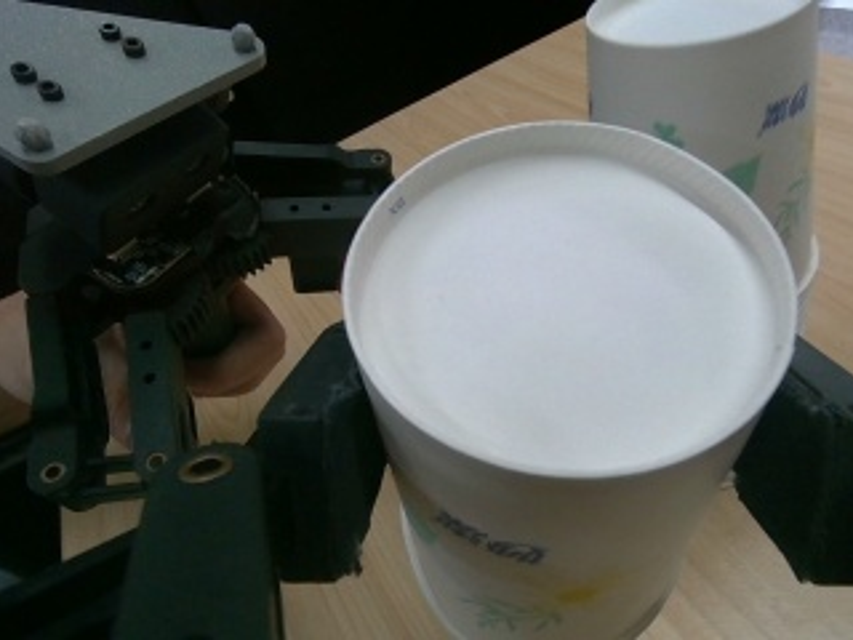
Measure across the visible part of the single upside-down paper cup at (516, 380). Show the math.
Real size ~ 4.6 cm
Edges: (363, 380), (779, 380)
Size in the image = 779 - 363 = 416 px
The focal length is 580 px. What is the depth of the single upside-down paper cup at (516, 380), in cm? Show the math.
Depth = focal length * real size / size in the image = 580 * 4.6 / 416 = 6.4 cm
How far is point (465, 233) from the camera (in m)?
0.079
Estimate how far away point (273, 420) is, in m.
0.067
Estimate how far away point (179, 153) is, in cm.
14.4
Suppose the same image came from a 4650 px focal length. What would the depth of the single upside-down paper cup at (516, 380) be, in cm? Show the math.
Depth = focal length * real size / size in the image = 4650 * 4.6 / 416 = 51.4 cm
